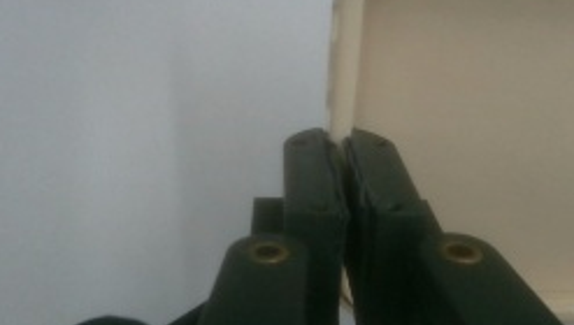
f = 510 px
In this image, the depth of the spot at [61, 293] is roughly 15.9 centimetres.
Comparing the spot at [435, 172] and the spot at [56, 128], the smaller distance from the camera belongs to the spot at [435, 172].
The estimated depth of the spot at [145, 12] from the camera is 20.2 centimetres.
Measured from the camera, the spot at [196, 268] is 16.9 centimetres away.
